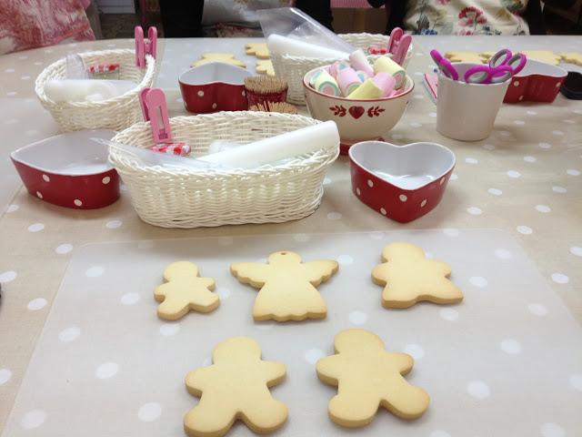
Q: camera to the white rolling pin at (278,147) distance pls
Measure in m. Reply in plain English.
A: From the lens, the white rolling pin at (278,147) is about 0.776 meters away.
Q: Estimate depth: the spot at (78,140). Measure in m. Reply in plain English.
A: The spot at (78,140) has a depth from the camera of 0.865 meters.
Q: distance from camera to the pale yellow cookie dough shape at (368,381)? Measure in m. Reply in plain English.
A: The range from the camera to the pale yellow cookie dough shape at (368,381) is 0.610 meters.
